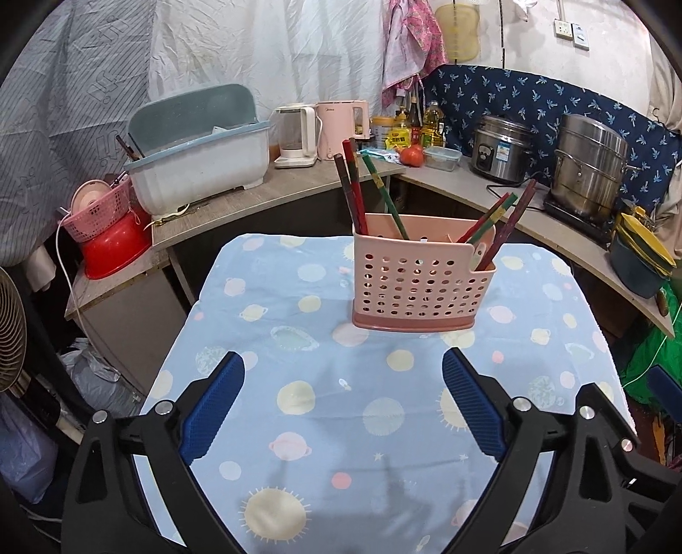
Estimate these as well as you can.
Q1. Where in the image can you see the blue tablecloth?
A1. (298, 426)

